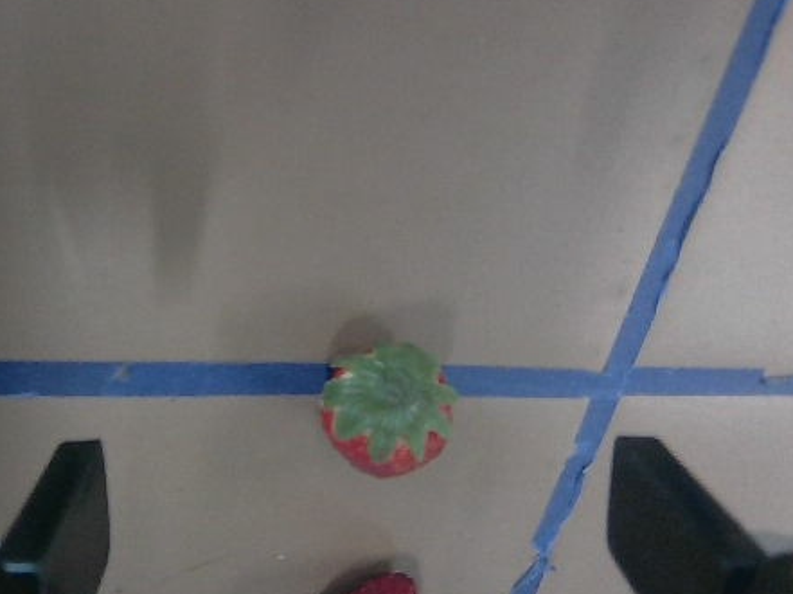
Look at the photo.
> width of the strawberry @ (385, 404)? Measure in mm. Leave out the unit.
31
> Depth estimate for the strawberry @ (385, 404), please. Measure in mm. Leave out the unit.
191
